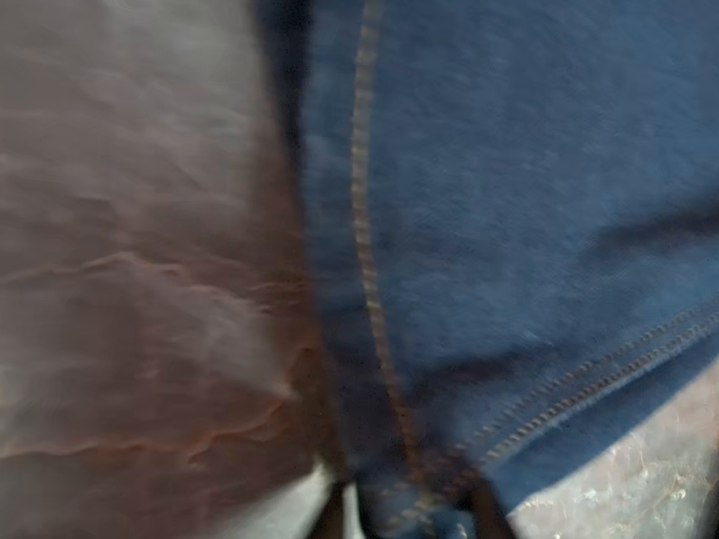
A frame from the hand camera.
additional distance the point at <593, 500> beyond the denim skirt @ <581, 144> - 63mm.
d_depth(the point at <538, 523>, the point at <275, 411>) - 48mm.
the point at <493, 15> distance to camera - 85mm.
range to the point at <304, 232> - 96mm.
the point at <28, 362> vs the point at <318, 378> nearer camera - The point at <28, 362>.
direct distance the point at <493, 15>–the denim skirt @ <581, 144> - 39mm.
